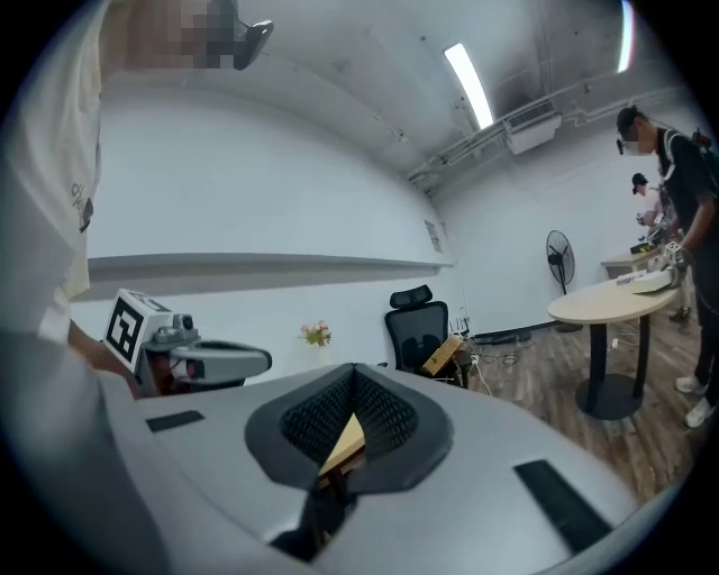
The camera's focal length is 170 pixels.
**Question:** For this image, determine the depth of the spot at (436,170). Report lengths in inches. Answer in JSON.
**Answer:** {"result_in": 99.8}

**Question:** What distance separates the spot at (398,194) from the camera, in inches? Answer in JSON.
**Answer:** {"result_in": 86.0}

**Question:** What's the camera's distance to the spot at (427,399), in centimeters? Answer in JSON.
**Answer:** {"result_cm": 6.5}

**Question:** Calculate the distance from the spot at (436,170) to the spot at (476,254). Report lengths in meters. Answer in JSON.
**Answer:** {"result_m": 1.697}

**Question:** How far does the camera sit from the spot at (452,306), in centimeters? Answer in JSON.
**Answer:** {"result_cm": 270.0}

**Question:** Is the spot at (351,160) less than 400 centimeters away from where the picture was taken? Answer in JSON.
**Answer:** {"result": true}

